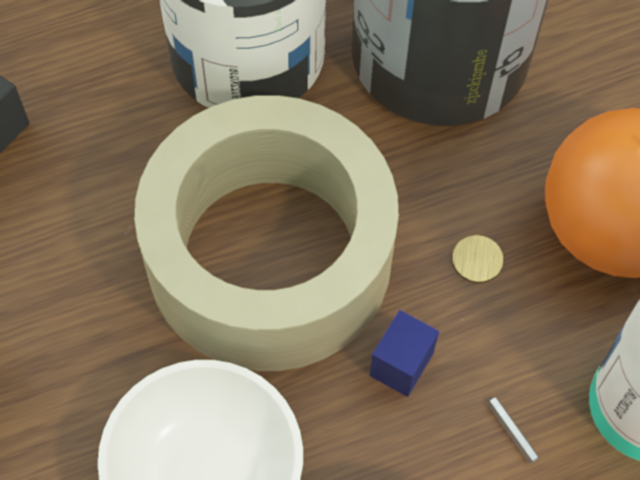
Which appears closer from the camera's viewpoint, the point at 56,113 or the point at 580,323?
the point at 580,323

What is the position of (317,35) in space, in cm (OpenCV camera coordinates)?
(-0.1, -9.3, 56.7)

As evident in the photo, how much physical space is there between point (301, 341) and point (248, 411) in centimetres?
3.8

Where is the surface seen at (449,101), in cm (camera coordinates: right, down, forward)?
(5.9, -6.3, 56.8)

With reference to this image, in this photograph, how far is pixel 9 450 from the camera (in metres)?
0.52

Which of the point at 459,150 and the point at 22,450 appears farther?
the point at 459,150

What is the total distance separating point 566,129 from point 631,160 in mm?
87

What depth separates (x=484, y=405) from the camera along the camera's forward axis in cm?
53.3

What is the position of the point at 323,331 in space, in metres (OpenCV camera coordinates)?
(0.001, 0.038, 0.512)

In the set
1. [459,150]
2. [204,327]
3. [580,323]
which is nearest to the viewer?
[204,327]

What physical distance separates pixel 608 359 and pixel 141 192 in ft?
0.67

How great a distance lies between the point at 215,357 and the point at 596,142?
0.18 metres

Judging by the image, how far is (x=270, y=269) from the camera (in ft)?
1.84

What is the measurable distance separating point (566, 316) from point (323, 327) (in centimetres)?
11.6

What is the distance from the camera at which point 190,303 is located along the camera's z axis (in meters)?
0.50

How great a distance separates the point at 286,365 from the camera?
0.53 m

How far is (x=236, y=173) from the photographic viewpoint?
56.5cm

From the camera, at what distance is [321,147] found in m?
0.54

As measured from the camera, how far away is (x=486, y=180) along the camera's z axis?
1.907 ft

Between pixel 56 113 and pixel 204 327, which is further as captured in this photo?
pixel 56 113

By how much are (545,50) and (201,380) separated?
0.24 m

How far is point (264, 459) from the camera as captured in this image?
1.690 feet

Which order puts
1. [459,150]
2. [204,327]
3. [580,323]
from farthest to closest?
1. [459,150]
2. [580,323]
3. [204,327]
